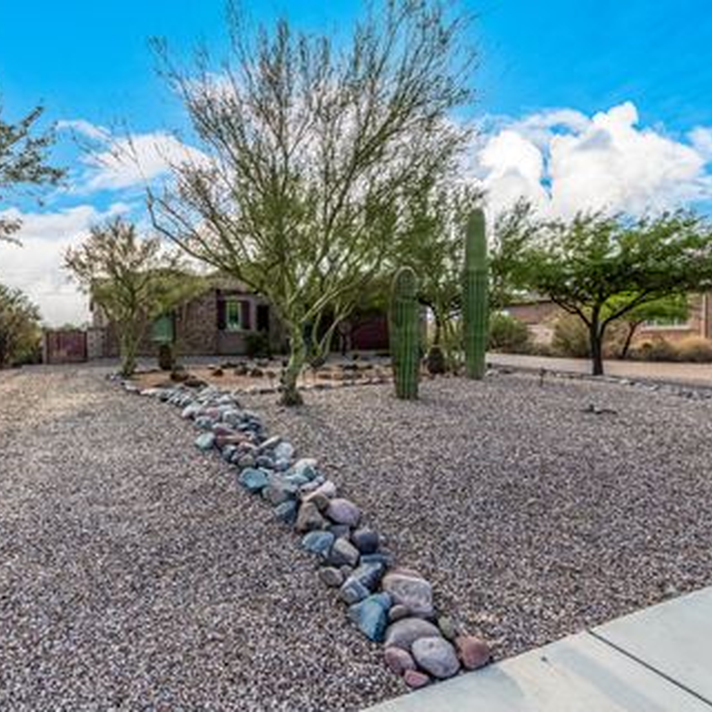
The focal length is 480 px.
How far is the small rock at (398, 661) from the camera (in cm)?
180.7
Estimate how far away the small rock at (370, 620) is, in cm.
204.3
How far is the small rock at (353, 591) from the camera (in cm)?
219.9
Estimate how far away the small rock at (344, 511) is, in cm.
283.2
